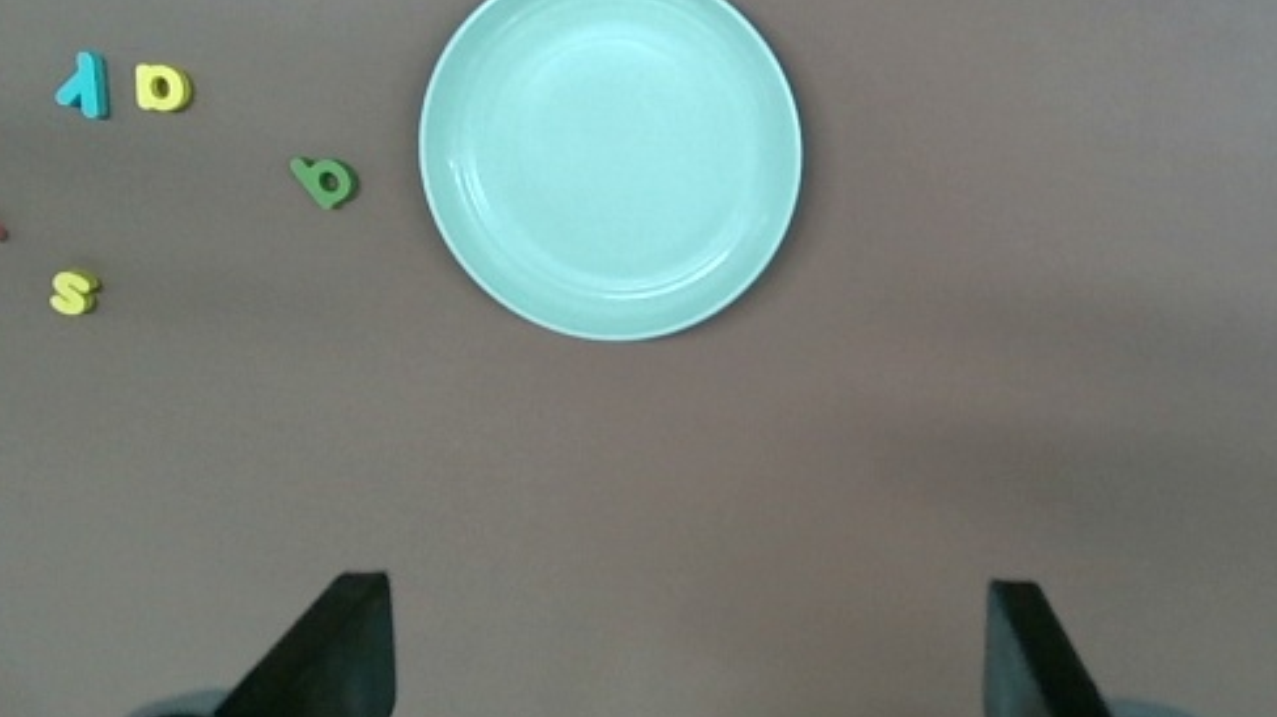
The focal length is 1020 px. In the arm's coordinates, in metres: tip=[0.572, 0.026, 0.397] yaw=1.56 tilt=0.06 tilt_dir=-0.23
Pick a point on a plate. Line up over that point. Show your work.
Plate: pixel (611, 119)
Where the gripper would land: (747, 220)
Gap right in the picture ≈ -0.073 m
Gap up in the picture ≈ 0.054 m
Picture right, in the arm's axes = (cos(yaw), sin(yaw)) = (cos(1.56), sin(1.56)) = (0.011, 1.000)
Picture up, in the arm's axes = (-sin(yaw), cos(yaw)) = (-1.000, 0.011)
Move = gap right × picture right + gap up × picture up = -0.073 × (0.011, 1.000) + 0.054 × (-1.000, 0.011) = (-0.055, -0.072) m
Goal = tip + move = (0.572, 0.026) + (-0.055, -0.072) = (0.517, -0.046) m
Distance to move = √((-0.055)² + (-0.072)²) = 0.091 m
Lined up before the move (within 0.02 m)? 0.091 ≥ 0.02, so no
